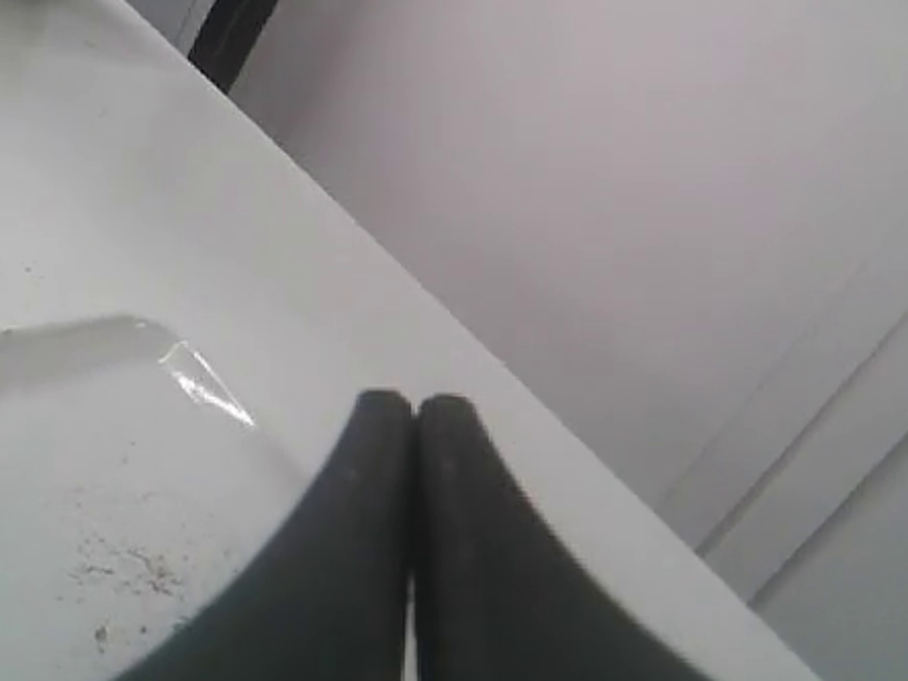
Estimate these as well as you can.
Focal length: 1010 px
Q: Do the fingers need to come up or go down in the wrist cam's view to aim at the white plate near (19, 502)? Reply in plain English.
A: Camera frame says down.
Q: Estimate the left/right move needed to align the gripper with the white plate near (19, 502). Answer in inches. Reply in plain English.
A: Approximately 5.4 in to the left.
Q: 5.7 in forward along the gripper axis — would that still leave it short of the white plate near (19, 502)? True or false?
A: True.
